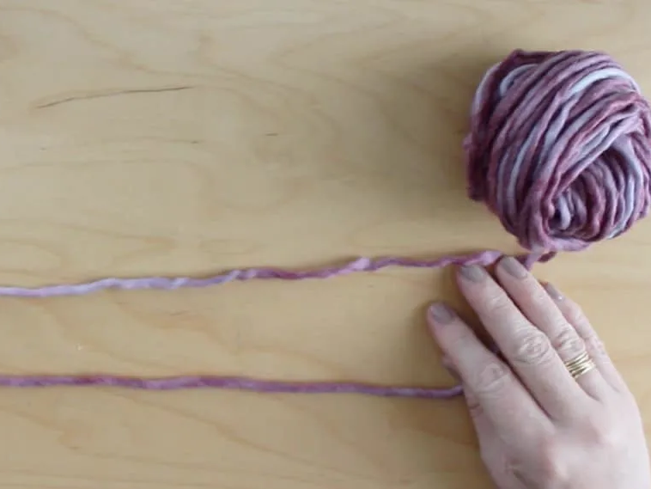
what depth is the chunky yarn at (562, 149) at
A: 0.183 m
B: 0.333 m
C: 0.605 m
C
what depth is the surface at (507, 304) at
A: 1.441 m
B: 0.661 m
B
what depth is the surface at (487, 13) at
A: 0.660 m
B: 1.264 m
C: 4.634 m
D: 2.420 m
A
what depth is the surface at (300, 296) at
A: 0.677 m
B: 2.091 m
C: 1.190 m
A
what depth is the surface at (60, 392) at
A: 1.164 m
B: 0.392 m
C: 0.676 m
C
